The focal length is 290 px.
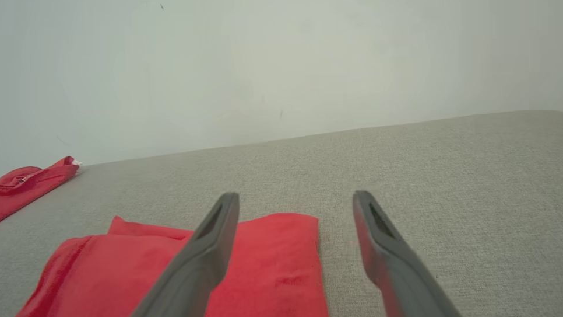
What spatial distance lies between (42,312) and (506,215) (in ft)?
1.190

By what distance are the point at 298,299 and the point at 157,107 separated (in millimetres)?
609

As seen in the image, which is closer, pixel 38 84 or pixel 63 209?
pixel 63 209

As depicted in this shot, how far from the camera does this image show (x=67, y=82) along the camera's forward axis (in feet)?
2.249

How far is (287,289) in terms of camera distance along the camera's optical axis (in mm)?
185

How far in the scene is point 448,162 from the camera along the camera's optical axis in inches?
12.22

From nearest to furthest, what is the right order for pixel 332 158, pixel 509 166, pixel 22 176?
1. pixel 509 166
2. pixel 332 158
3. pixel 22 176

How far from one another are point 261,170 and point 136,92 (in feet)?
1.455

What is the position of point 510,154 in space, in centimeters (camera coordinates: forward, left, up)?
(30.2, -25.9, 0.4)

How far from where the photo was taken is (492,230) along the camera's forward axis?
217 mm

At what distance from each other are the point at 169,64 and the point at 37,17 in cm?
30.1

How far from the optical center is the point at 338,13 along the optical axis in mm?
524

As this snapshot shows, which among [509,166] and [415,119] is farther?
[415,119]

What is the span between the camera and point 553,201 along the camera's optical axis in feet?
0.750

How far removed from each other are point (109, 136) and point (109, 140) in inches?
0.55

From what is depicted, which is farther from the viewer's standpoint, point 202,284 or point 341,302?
point 341,302

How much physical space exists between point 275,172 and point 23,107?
747 millimetres

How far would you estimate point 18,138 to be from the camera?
2.581 feet

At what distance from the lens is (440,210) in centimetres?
24.8

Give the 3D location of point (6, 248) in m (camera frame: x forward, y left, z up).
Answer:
(0.354, 0.333, -0.109)

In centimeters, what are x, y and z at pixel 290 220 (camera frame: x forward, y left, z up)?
(23.9, -0.8, -5.2)

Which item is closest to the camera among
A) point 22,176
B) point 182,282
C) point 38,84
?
point 182,282

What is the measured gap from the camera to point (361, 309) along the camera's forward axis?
7.45 inches
